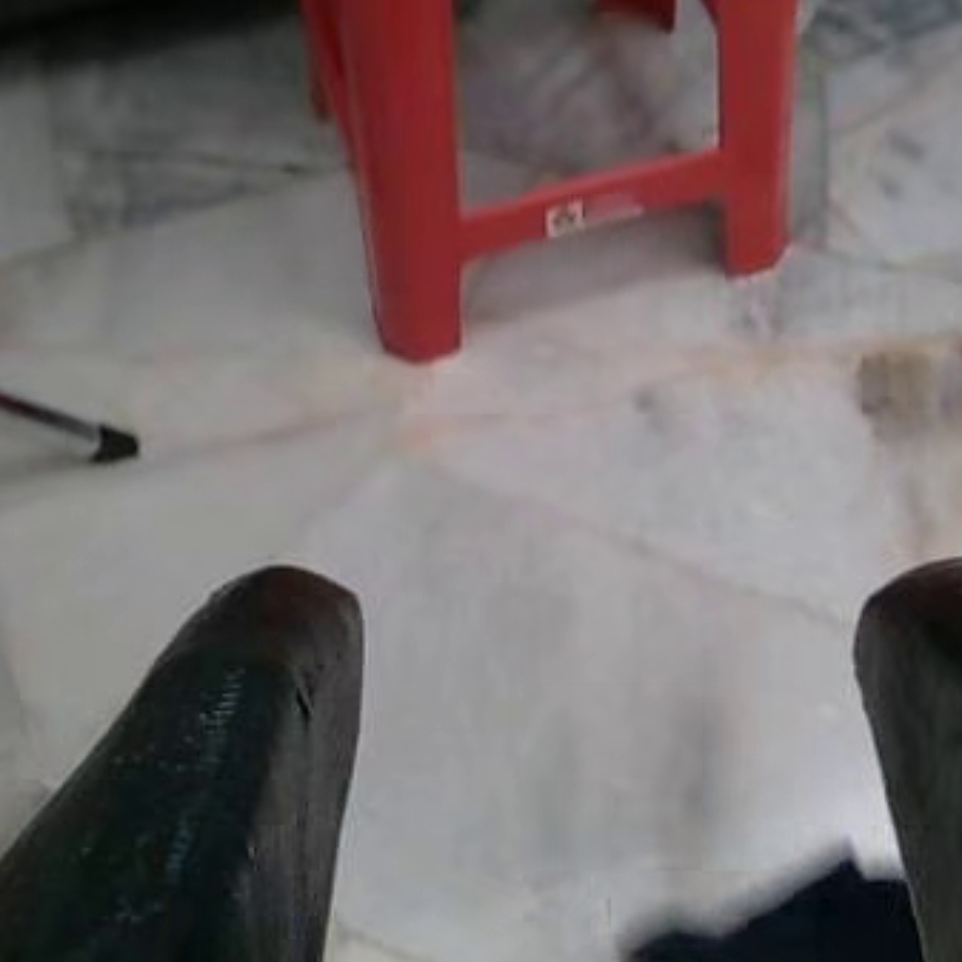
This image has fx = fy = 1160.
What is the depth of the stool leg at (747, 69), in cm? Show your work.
True span ≈ 5.3 cm
Edge pixels: (720, 69), (795, 69)
Span in pixels = 795 - 720 = 75 px
Depth = focal length · true span / span in pixels = 1160 · 5.3 / 75 = 82.0 cm
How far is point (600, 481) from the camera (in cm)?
87.1
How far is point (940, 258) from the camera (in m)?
0.948
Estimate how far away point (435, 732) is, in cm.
78.9
